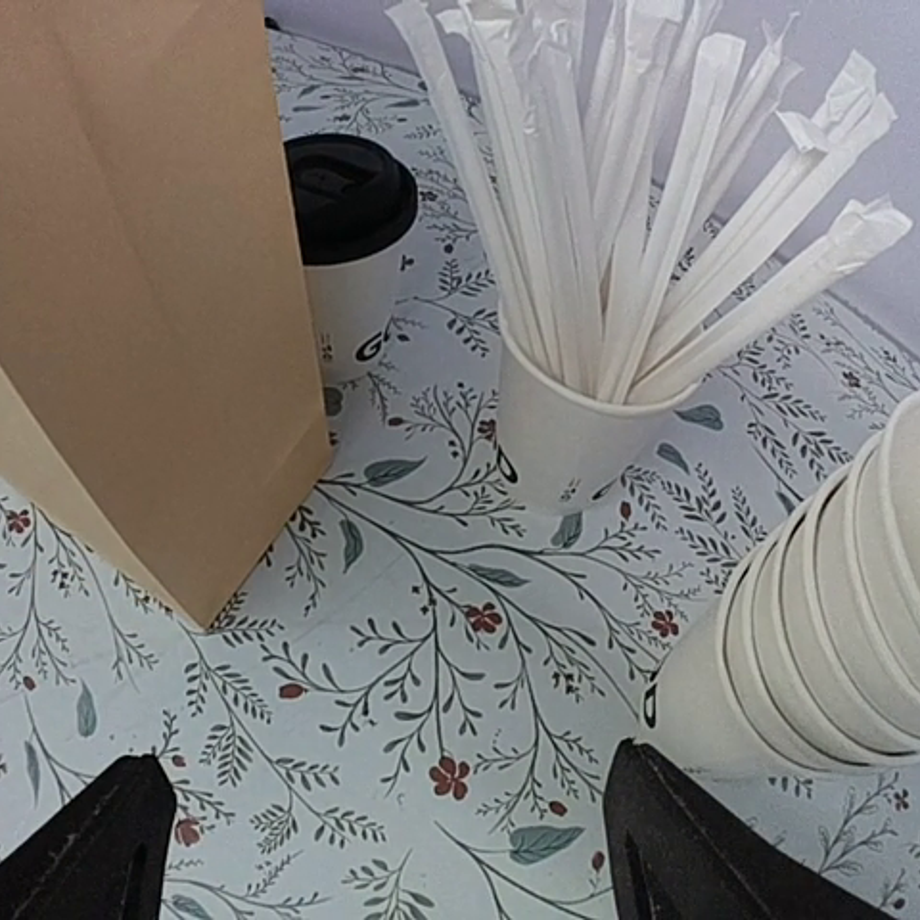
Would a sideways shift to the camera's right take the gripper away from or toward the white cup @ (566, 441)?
toward
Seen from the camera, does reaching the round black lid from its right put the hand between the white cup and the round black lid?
yes
